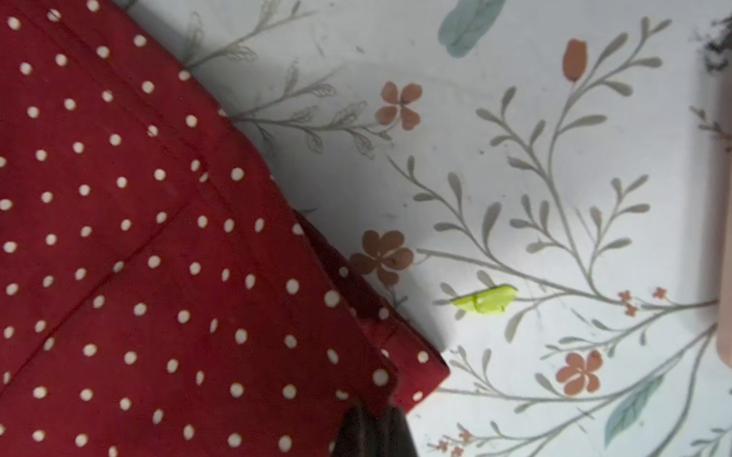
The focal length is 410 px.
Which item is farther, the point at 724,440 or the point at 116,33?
the point at 724,440

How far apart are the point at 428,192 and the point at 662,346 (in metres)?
0.10

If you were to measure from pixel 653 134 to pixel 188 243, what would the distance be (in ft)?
0.50

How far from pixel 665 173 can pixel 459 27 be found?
79mm

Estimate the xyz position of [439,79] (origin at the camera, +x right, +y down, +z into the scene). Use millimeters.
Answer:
(23, -44, 126)

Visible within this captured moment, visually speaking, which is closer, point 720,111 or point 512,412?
point 720,111

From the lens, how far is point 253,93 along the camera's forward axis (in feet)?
0.43

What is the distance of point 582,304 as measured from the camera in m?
0.14

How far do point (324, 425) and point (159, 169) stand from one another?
0.09m

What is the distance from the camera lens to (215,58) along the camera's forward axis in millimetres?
129

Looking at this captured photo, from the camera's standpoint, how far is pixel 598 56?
12.1cm

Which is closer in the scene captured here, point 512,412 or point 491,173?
point 491,173

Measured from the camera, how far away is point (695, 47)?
0.391ft

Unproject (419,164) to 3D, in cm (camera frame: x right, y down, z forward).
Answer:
(1.7, -2.0, 13.2)

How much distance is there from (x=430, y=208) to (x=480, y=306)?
3.6 cm

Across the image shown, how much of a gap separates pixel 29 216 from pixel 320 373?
0.11 meters

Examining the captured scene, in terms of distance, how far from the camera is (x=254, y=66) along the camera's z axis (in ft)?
0.42

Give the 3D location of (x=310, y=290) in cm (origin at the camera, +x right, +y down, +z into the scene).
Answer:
(-1.6, 1.6, 12.0)

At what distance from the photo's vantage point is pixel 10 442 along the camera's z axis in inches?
6.06

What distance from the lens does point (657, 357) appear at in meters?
0.14

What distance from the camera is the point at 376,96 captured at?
128 millimetres
